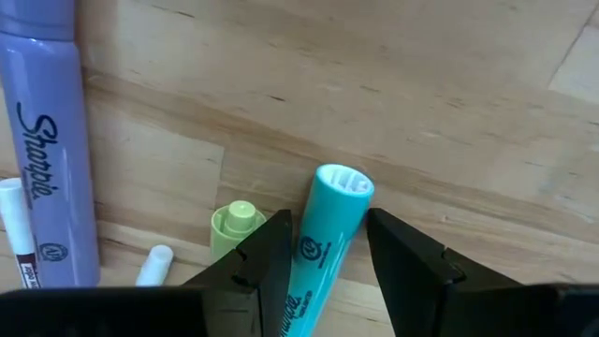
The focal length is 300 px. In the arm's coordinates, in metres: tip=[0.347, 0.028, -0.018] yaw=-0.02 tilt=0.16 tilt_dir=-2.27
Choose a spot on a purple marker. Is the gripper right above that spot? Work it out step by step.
Purple marker: at (47, 160)
Going straight down, the gripper lands at: (333, 220)
Gap right in the image ≈ -0.085 m
Gap up in the image ≈ 0.028 m
Image right, in the arm's axes = (cos(yaw), sin(yaw)) = (cos(-0.02), sin(-0.02)) = (1.000, -0.020)
Image up, in the arm's axes = (-sin(yaw), cos(yaw)) = (0.020, 1.000)
Move = gap right × image right + gap up × image up = -0.085 × (1.000, -0.020) + 0.028 × (0.020, 1.000) = (-0.084, 0.030) m
New position = tip + move = (0.347, 0.028) + (-0.084, 0.030) = (0.263, 0.058) m
Length of the move = √((-0.084)² + 0.030²) = 0.089 m
Lined up (within 0.02 m)? 0.089 ≥ 0.02, so no
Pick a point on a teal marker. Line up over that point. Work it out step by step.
Teal marker: at (322, 245)
Going straight down, the gripper lands at: (333, 220)
Gap right in the image ≈ -0.003 m
Gap up in the image ≈ -0.003 m
Image right, in the arm's axes = (cos(yaw), sin(yaw)) = (cos(-0.02), sin(-0.02)) = (1.000, -0.020)
Image up, in the arm's axes = (-sin(yaw), cos(yaw)) = (0.020, 1.000)
Move = gap right × image right + gap up × image up = -0.003 × (1.000, -0.020) + (-0.003) × (0.020, 1.000) = (-0.003, -0.003) m
New position = tip + move = (0.347, 0.028) + (-0.003, -0.003) = (0.344, 0.025) m
Length of the move = √((-0.003)² + (-0.003)²) = 0.004 m
Lined up before moving (within 0.02 m)? 0.004 < 0.02, so yes
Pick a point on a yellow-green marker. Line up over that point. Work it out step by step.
Yellow-green marker: at (232, 225)
Going straight down, the gripper lands at: (333, 220)
Gap right in the image ≈ -0.035 m
Gap up in the image ≈ 0.001 m
Image right, in the arm's axes = (cos(yaw), sin(yaw)) = (cos(-0.02), sin(-0.02)) = (1.000, -0.020)
Image up, in the arm's axes = (-sin(yaw), cos(yaw)) = (0.020, 1.000)
Move = gap right × image right + gap up × image up = -0.035 × (1.000, -0.020) + 0.001 × (0.020, 1.000) = (-0.035, 0.002) m
New position = tip + move = (0.347, 0.028) + (-0.035, 0.002) = (0.312, 0.030) m
Length of the move = √((-0.035)² + 0.002²) = 0.035 m
Lined up before moving (within 0.02 m)? 0.035 ≥ 0.02, so no
